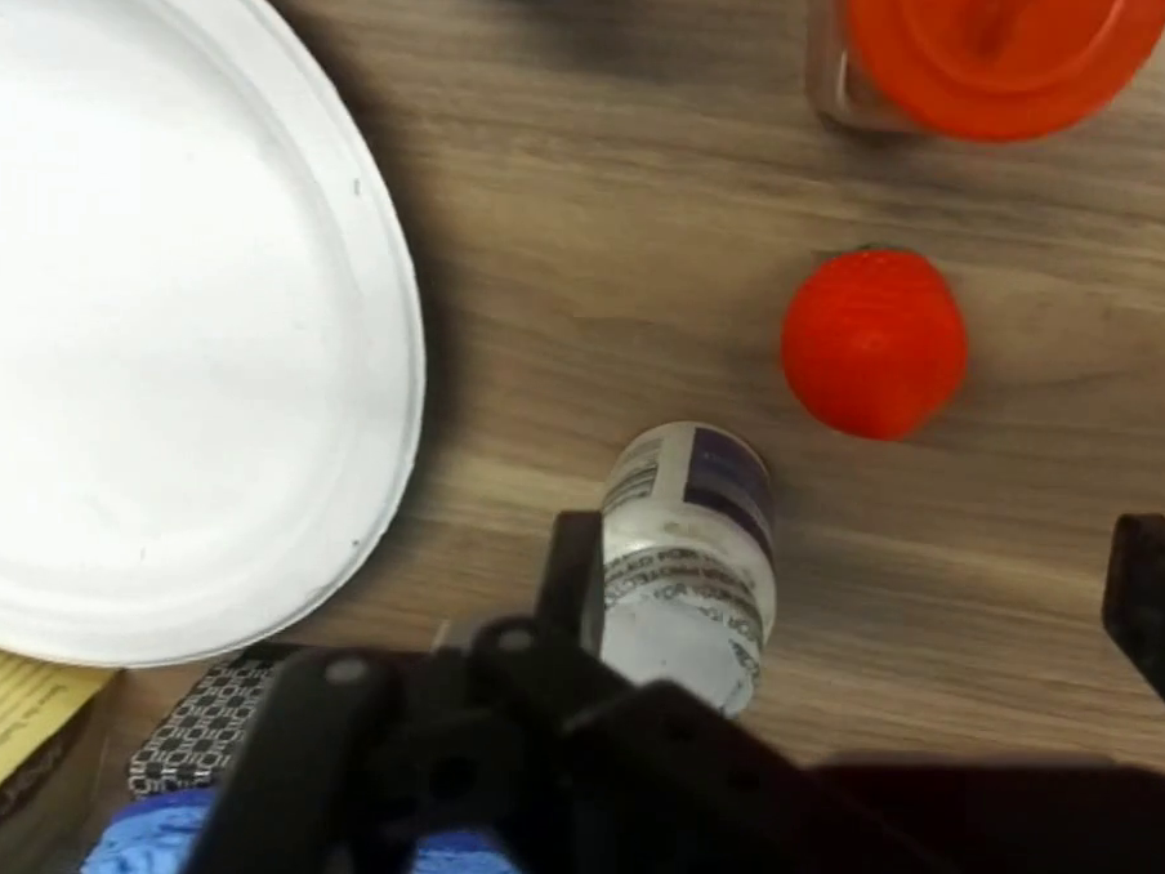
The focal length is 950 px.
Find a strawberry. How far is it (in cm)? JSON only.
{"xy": [874, 344], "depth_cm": 20.6}
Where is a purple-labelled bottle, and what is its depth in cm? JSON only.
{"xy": [690, 557], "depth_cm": 19.4}
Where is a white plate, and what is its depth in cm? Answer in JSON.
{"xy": [111, 321], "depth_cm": 26.3}
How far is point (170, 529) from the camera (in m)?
0.283
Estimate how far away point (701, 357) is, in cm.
25.6
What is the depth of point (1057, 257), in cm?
23.9
